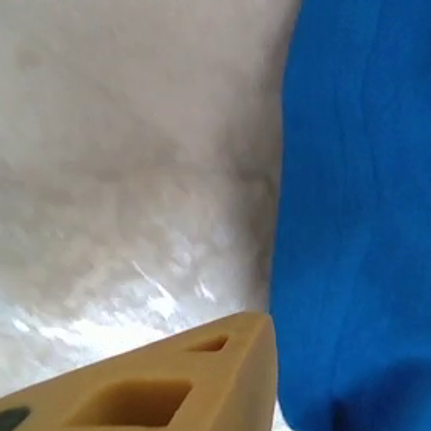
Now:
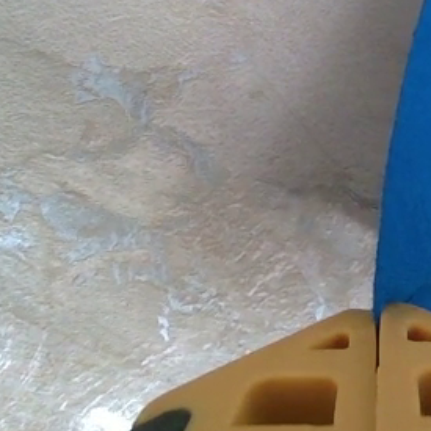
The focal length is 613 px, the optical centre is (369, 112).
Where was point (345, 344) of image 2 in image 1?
on the gripper
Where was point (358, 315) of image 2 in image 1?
on the gripper
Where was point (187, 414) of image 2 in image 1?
on the gripper
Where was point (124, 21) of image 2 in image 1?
out of view
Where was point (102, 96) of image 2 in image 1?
out of view
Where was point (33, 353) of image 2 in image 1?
out of view
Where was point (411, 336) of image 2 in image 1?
on the gripper
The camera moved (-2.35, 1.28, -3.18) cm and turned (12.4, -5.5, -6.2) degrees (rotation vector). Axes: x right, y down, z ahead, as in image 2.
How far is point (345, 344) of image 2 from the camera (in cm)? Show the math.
In image 1: it moves with the camera, so can't triangulate
Estimated depth ≈ 8.1 cm
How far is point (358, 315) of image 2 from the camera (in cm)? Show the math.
In image 1: it moves with the camera, so can't triangulate
Estimated depth ≈ 8.7 cm
